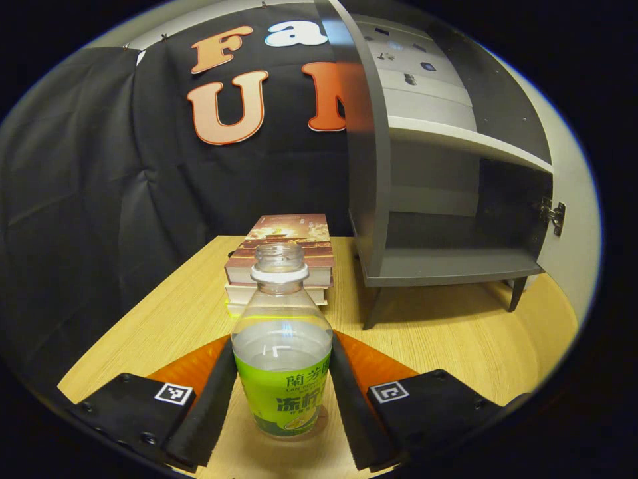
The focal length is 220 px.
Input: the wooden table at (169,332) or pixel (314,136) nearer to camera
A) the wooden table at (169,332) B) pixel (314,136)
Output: A) the wooden table at (169,332)
